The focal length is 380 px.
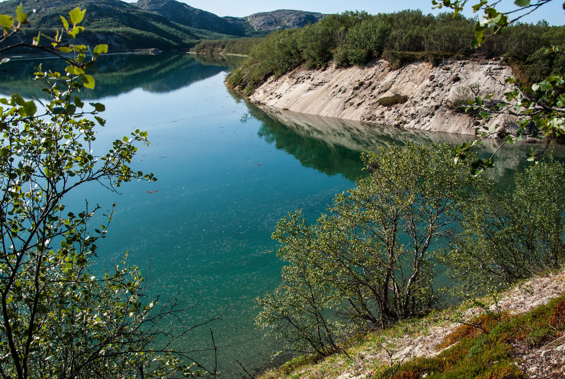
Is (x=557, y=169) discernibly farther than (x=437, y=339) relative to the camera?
Yes

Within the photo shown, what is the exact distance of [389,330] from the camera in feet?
51.1

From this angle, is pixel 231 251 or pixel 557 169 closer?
pixel 557 169

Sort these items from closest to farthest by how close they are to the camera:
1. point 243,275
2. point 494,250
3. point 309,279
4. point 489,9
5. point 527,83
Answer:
point 489,9 → point 309,279 → point 494,250 → point 243,275 → point 527,83

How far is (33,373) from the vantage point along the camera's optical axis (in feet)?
23.8

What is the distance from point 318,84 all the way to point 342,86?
649 cm

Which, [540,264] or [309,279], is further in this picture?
[540,264]

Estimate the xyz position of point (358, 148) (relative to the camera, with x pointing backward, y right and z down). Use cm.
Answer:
(-4657, 949, -509)

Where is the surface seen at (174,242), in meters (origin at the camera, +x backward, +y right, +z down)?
(-26.91, -7.58, 3.78)

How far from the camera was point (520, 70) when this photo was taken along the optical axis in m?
49.0

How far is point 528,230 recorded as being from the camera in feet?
64.7

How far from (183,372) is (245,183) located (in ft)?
103

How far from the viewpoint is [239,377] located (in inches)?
649

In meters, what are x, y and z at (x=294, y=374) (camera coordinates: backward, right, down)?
(-13.90, 0.44, 6.92)

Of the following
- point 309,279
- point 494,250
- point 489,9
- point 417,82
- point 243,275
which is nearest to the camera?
point 489,9

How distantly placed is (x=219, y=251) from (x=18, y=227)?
19.9m

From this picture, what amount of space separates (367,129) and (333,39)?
109 ft

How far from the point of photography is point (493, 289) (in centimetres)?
1607

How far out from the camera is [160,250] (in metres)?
25.9

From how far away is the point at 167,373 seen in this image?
22.7ft

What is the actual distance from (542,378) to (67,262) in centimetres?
914

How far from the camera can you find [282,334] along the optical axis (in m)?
16.4

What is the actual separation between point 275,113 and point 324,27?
953 inches
